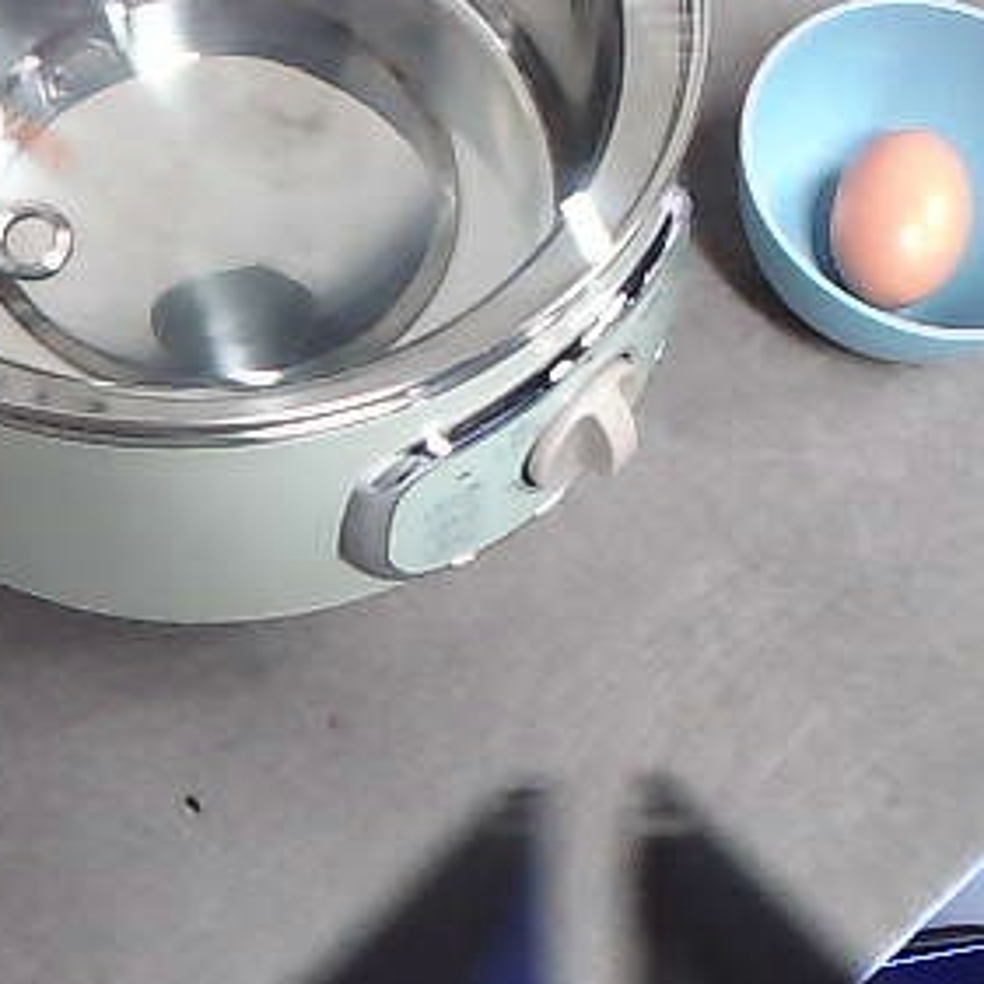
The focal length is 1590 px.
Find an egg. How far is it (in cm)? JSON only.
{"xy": [905, 211], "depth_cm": 47.6}
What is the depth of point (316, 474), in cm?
34.5
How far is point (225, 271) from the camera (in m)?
0.445
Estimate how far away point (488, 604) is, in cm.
46.3
